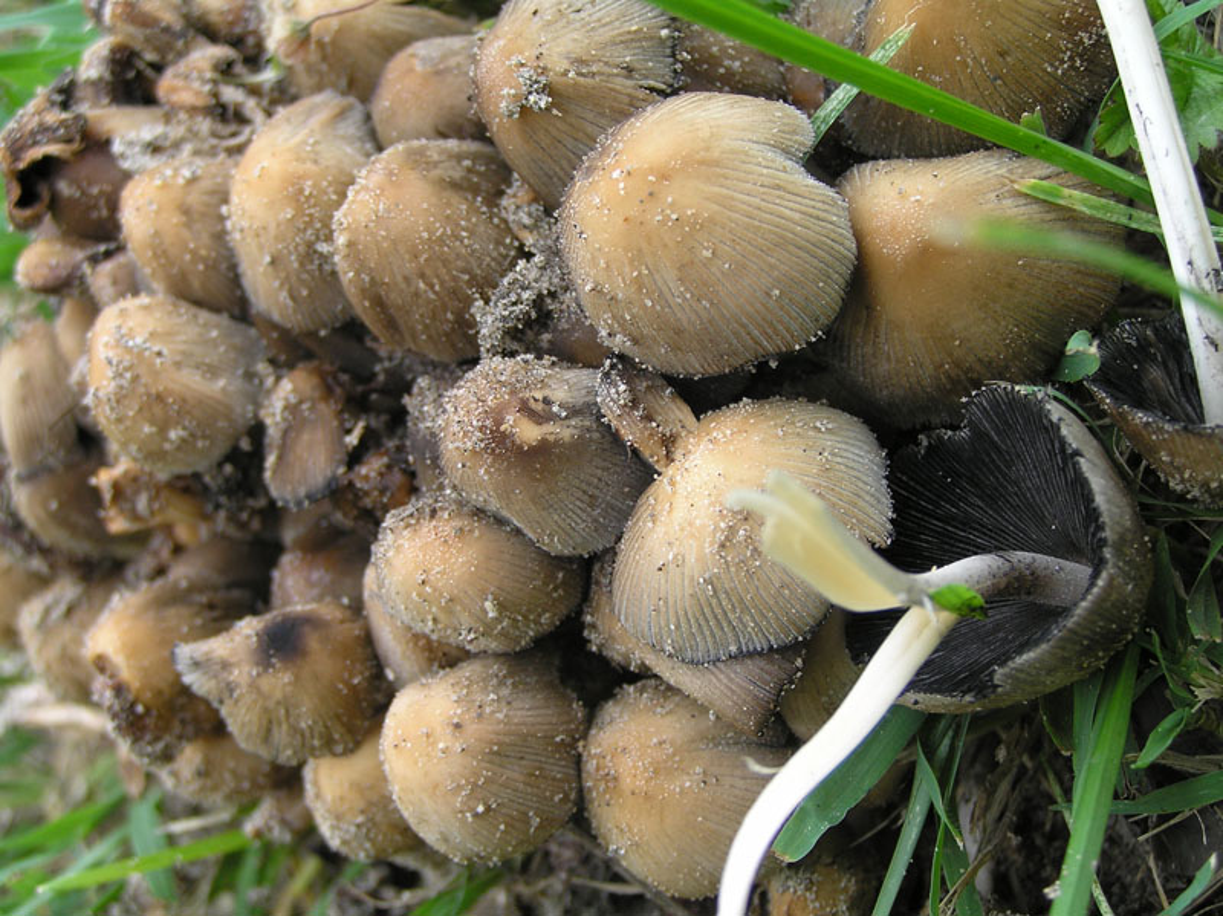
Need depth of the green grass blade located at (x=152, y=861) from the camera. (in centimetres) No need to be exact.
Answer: That's 21 cm.
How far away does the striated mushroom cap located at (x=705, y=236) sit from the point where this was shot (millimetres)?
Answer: Looks like 146 mm.
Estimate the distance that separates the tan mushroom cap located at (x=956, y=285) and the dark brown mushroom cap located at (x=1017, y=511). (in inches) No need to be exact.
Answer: Close to 1 in.
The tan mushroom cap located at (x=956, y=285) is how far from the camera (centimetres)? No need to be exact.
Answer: 15 cm or so.
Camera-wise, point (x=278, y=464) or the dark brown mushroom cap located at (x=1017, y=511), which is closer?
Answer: The dark brown mushroom cap located at (x=1017, y=511) is in front.
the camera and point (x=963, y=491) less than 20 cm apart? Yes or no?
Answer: yes
